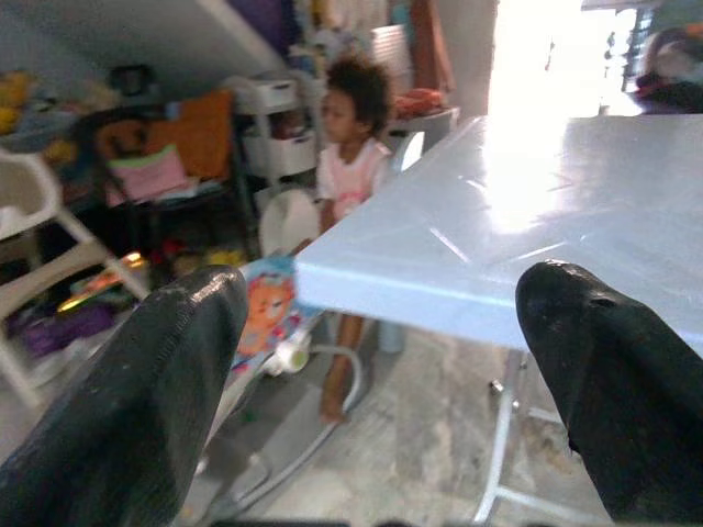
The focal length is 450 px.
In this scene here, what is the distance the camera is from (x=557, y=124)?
935mm

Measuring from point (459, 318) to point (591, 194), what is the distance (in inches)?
11.75

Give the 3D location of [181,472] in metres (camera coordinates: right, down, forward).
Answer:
(-0.028, 0.034, 0.074)

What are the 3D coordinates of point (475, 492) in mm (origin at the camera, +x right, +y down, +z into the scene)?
(266, 498, 975)

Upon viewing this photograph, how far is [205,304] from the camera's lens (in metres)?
0.08

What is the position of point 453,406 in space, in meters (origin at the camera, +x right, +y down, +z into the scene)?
(0.267, 0.382, 1.198)

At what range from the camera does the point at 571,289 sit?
0.09 m

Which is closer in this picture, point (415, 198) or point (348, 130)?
point (415, 198)

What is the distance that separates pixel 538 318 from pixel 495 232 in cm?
38.8

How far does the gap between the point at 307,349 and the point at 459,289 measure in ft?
2.26

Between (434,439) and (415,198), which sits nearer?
(415,198)

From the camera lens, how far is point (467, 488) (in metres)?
0.99

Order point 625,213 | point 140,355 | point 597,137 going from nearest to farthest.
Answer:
point 140,355, point 625,213, point 597,137

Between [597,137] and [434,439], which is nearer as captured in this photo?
[597,137]

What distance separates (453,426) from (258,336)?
0.54 meters

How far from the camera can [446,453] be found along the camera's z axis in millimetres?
1066

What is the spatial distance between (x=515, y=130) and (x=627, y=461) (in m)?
0.94

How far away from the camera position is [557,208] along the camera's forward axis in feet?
1.68

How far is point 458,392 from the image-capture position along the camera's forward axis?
4.076 feet

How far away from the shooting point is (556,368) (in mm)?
87

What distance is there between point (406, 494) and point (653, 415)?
41.15 inches

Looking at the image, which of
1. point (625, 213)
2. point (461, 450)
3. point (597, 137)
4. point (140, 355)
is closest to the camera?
point (140, 355)

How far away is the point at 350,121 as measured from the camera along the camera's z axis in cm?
119.0
